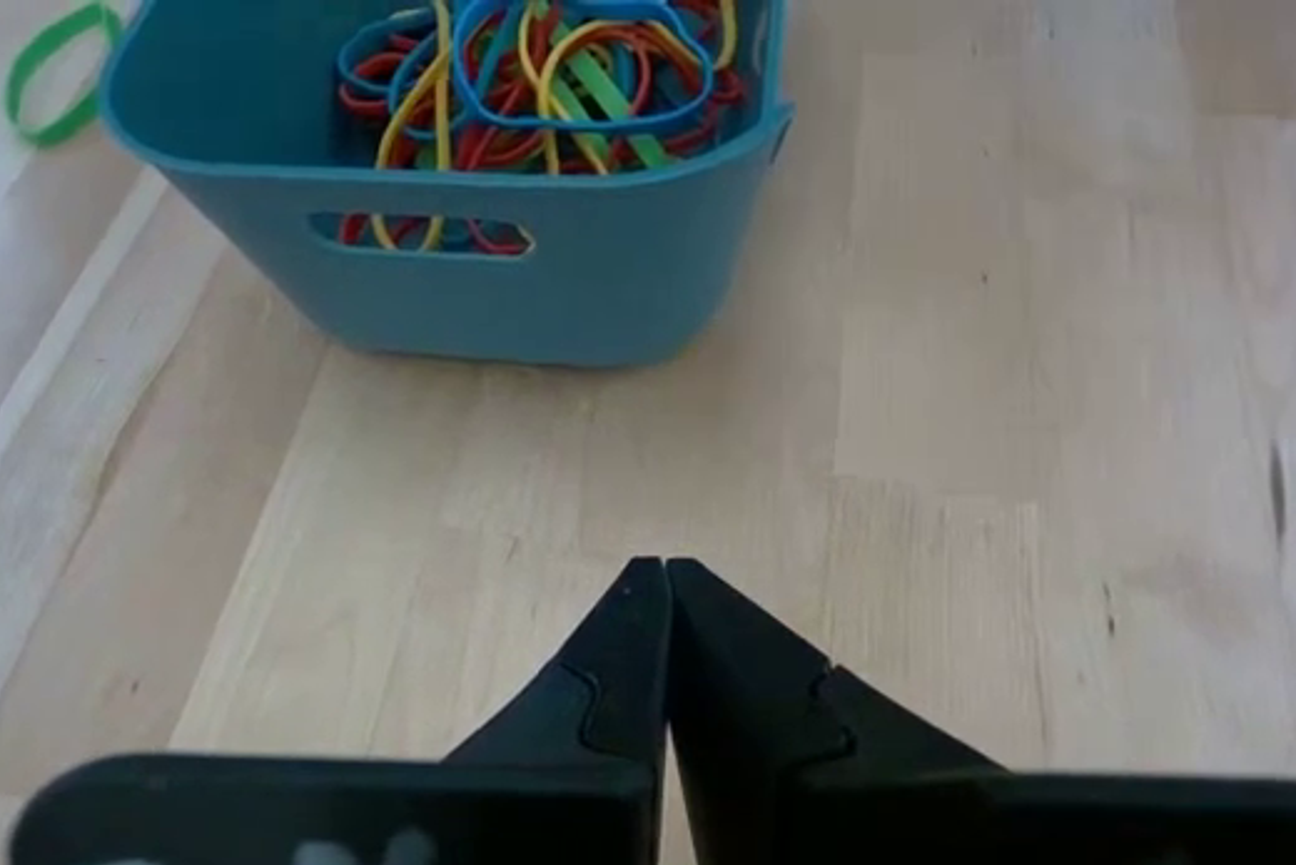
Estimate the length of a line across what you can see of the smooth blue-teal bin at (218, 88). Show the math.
True span ≈ 11.7 cm
Edge pixels: (175, 183), (758, 183)
Span in pixels = 758 - 175 = 583 px
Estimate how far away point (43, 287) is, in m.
0.26
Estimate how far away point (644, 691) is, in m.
0.07
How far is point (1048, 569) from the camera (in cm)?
18.1
